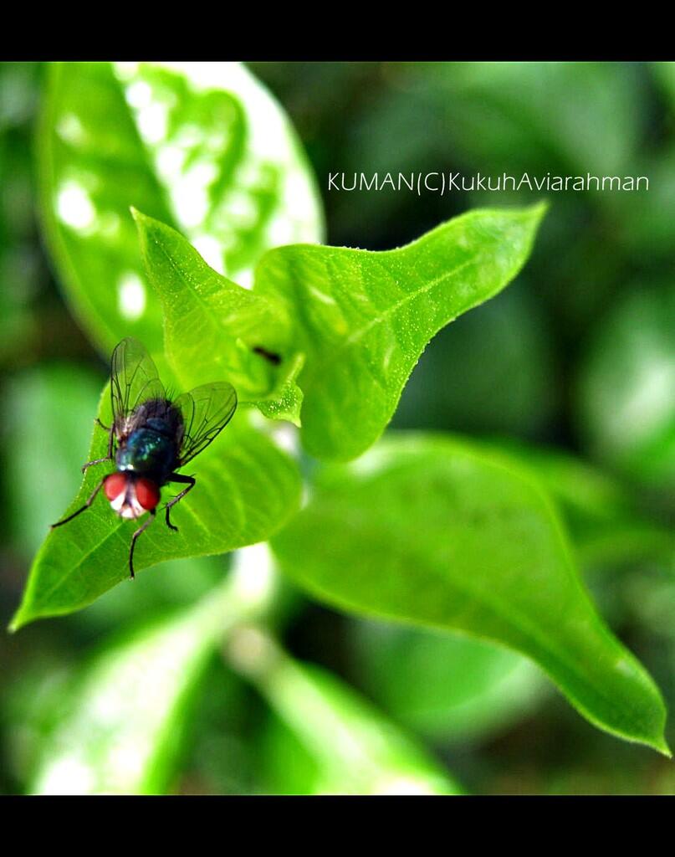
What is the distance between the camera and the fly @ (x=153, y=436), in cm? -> 7.6cm
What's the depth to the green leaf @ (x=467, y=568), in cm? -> 8.3cm
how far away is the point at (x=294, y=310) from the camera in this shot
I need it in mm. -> 75mm
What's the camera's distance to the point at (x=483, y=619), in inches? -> 3.1in
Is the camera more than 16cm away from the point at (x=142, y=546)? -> nope
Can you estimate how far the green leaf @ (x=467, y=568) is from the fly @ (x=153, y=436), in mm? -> 21mm
